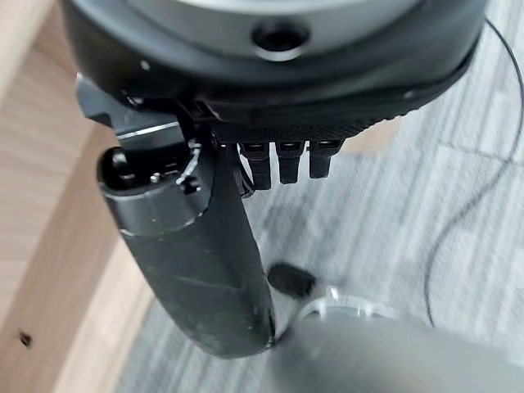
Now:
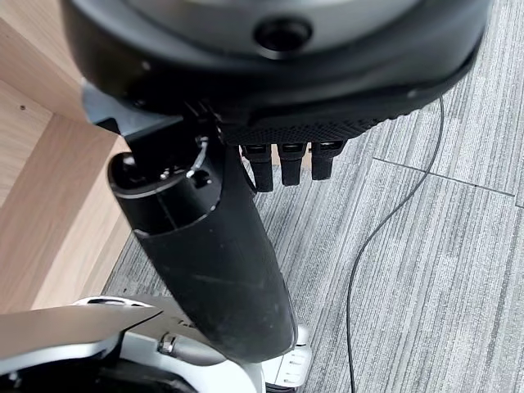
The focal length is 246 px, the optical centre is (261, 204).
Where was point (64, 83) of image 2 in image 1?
hidden
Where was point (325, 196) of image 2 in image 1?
[386, 184]
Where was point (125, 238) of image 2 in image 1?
hidden
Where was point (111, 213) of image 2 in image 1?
hidden
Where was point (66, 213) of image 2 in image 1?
hidden
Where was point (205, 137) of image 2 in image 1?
on the gripper
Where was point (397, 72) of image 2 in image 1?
on the gripper
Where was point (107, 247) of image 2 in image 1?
hidden
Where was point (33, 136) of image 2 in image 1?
[85, 124]
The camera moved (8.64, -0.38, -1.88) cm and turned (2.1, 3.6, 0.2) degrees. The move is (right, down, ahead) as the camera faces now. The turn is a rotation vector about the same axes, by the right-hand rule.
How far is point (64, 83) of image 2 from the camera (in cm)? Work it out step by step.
In image 1: hidden, so can't triangulate
Estimated depth: about 41.0 cm
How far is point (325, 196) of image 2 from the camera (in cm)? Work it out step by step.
In image 1: (386, 184)
Lens distortion: small
Corrected for the turn = (386, 184) rotated by (-2.1, -3.6, -0.2) degrees = (367, 193)
Shift in x = 367 - 325 = 42 px
Pixels from centre = 367 - 261 = 106 px
Depth = (focal length * move right - pixels from centre * move ahead) / shift = (246 * 8.64 - 106 * (-1.88)) / 42 = (2125.44 - (-199.28)) / 42 = 2324.72 / 42 = 55.4 cm
